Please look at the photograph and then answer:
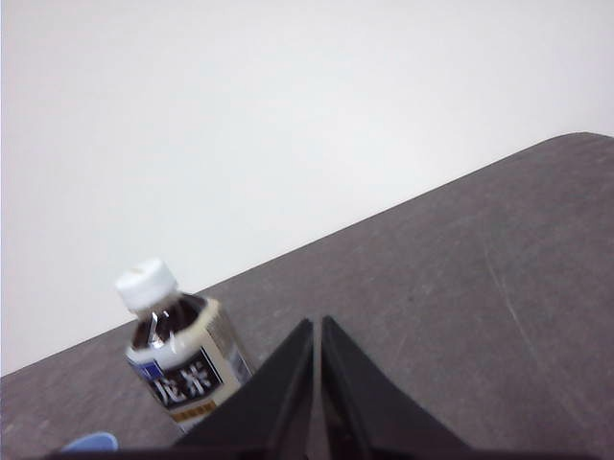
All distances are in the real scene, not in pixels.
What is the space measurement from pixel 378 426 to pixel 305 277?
565mm

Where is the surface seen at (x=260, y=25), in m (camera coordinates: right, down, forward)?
(-0.076, -0.284, 0.606)

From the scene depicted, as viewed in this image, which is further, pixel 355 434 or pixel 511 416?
pixel 511 416

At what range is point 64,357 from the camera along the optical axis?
74.0 centimetres

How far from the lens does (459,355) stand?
1.216 ft

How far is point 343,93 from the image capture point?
25.47 inches

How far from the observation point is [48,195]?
2.186 ft

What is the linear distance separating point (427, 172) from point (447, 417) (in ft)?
1.491

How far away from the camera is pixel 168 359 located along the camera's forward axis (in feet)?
0.749

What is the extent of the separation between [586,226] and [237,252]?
500 mm

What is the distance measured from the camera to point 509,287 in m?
0.422

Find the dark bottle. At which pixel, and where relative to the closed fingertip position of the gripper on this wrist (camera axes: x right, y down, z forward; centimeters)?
(177, 359), offset (-7.3, 4.0, 10.6)

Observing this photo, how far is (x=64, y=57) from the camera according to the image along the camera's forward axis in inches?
23.63

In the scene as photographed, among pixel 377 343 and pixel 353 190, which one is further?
pixel 353 190

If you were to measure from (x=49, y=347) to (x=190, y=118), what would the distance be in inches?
18.98

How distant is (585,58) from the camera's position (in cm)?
65.0

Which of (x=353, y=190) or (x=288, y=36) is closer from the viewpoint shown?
(x=288, y=36)

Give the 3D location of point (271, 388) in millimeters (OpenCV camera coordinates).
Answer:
(-8, 31, 83)
